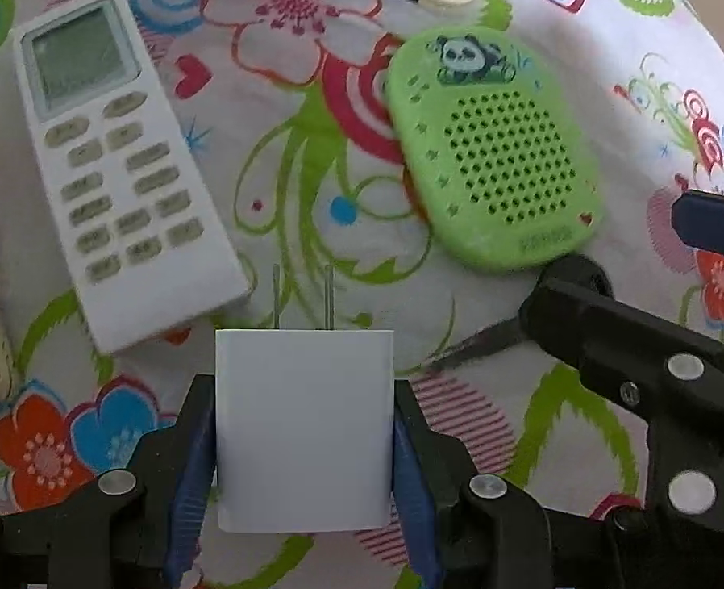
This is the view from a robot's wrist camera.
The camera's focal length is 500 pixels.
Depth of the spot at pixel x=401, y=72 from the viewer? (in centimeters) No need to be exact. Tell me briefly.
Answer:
Approximately 16 cm.
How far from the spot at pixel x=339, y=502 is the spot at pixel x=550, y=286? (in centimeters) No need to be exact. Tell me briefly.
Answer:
Looks like 7 cm.
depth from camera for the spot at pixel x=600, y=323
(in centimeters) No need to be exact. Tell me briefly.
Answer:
About 10 cm from the camera.
